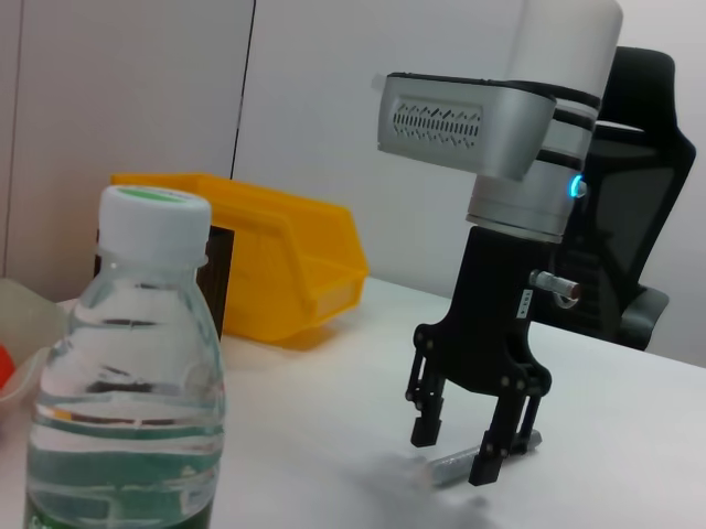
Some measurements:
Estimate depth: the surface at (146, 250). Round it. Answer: 19 centimeters
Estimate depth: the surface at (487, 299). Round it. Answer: 36 centimeters
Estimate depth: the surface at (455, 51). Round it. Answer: 86 centimeters
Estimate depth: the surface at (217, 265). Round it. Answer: 50 centimeters
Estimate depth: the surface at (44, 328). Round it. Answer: 44 centimeters
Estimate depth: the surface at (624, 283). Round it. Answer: 163 centimeters
